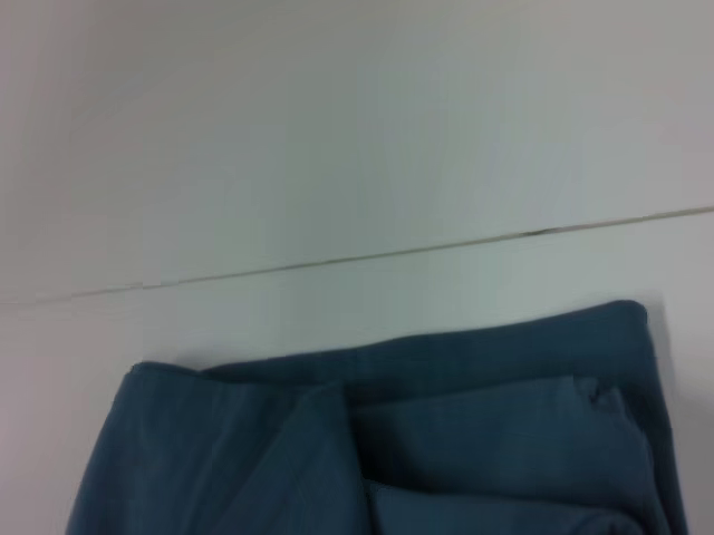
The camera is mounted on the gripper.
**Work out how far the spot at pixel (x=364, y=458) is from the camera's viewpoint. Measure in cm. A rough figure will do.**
29 cm.

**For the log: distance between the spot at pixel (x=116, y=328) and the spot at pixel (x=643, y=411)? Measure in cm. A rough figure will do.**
roughly 31 cm

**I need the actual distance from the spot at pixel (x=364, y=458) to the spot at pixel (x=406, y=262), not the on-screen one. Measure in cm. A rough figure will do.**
~11 cm

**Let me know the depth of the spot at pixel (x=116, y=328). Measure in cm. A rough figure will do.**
I'd estimate 43 cm.

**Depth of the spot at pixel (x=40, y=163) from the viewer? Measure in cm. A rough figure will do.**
Around 58 cm.

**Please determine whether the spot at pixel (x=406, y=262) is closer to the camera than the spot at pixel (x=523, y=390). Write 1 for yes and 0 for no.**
0

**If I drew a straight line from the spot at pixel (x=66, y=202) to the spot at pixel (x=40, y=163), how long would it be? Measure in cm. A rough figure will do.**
8 cm

